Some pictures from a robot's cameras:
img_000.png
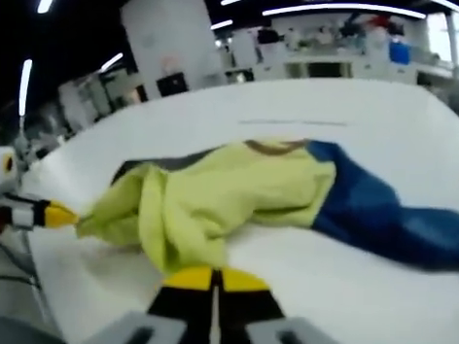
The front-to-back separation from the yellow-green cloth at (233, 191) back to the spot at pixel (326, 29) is 3.84 meters.
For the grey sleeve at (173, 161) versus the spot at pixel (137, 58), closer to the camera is the grey sleeve at (173, 161).
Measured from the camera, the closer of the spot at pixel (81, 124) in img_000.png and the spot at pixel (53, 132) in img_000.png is the spot at pixel (53, 132) in img_000.png.
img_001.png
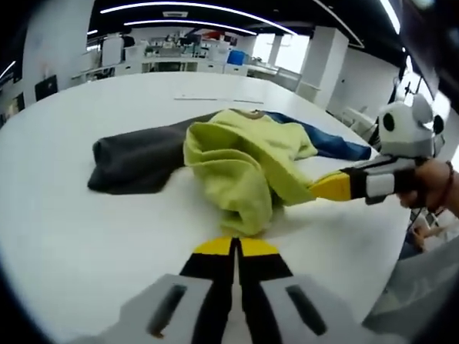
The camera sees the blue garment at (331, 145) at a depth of 0.32 meters.
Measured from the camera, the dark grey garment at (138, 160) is 0.18 meters away.
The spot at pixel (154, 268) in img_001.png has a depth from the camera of 0.11 meters.
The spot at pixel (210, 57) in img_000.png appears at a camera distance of 2.54 meters.
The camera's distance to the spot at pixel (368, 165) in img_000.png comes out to 0.26 meters.
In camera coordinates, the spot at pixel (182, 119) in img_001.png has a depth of 0.32 meters.
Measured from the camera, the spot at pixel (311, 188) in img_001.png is 0.15 meters away.
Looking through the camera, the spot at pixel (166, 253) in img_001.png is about 0.12 meters away.
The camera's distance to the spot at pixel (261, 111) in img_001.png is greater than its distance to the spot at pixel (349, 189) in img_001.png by 0.28 meters.
